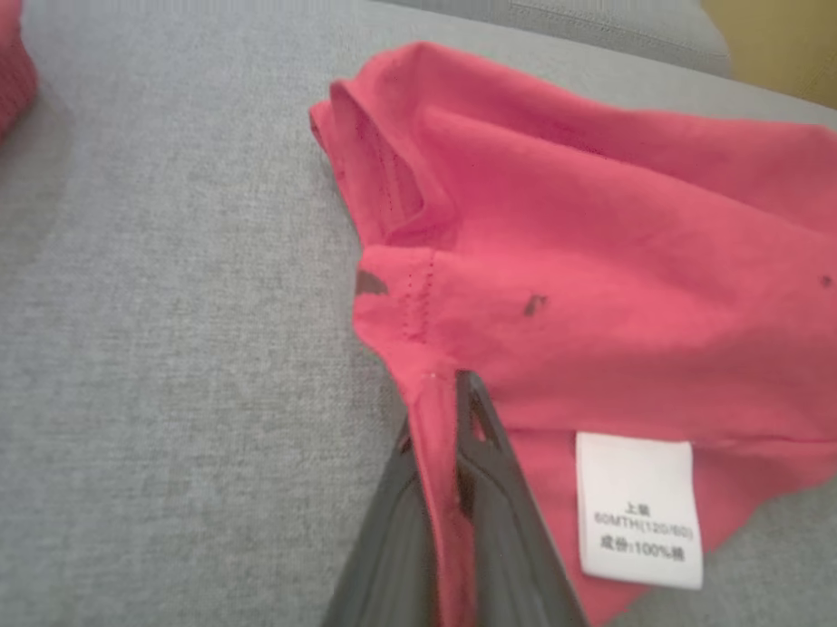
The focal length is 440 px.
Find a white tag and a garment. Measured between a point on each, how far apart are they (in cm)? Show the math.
White tag: pixel (641, 546), depth: about 9.2 cm
Garment: pixel (717, 284), depth: about 10.0 cm
Difference in the image plane: about 6.0 cm
Depth difference = 10.0 - 9.2 = 0.8 cm
Total distance = sqrt(difference in the image plane^2 + depth difference^2) = sqrt(6.0^2 + 0.8^2) = 6.1 cm
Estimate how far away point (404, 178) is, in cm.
12.3
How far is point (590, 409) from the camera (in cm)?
10.4
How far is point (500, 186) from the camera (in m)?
0.119
